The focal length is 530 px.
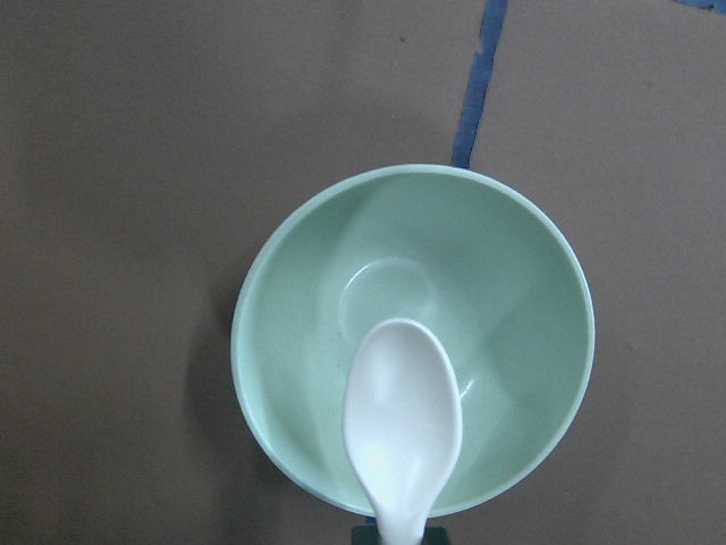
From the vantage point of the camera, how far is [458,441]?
0.489 ft

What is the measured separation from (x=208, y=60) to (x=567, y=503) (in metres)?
0.28

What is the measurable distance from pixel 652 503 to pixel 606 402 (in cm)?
6.6

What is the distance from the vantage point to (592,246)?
25.3cm

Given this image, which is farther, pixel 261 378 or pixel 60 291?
pixel 60 291

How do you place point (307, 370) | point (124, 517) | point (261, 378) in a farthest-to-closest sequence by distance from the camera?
1. point (124, 517)
2. point (307, 370)
3. point (261, 378)

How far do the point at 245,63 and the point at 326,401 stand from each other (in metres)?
0.15

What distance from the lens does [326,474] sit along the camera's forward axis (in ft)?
0.68

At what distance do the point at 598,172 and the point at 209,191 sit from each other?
0.18 meters

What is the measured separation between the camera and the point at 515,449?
21.5cm

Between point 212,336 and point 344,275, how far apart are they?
0.224ft

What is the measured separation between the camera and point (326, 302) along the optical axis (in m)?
0.23

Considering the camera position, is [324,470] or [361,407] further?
[324,470]

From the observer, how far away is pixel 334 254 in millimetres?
222

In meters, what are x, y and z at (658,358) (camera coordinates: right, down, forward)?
(0.149, 0.042, 0.266)

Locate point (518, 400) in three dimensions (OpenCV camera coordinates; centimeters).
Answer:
(6.6, 5.3, 22.3)

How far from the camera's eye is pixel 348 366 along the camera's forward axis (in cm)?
23.9

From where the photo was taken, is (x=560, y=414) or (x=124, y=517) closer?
(x=560, y=414)

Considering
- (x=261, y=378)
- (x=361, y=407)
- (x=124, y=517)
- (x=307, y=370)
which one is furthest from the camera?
(x=124, y=517)

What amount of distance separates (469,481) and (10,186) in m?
0.23

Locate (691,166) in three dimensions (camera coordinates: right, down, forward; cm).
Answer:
(15.7, -5.2, 25.1)

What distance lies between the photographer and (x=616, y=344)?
263mm

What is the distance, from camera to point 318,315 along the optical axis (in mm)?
229
